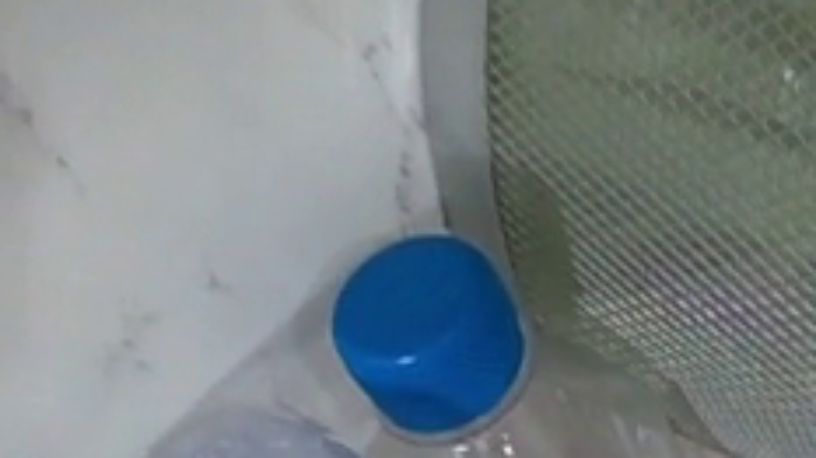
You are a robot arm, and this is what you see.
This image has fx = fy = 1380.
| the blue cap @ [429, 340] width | 3.0 cm. |
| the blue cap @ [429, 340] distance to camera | 22.7 cm. |
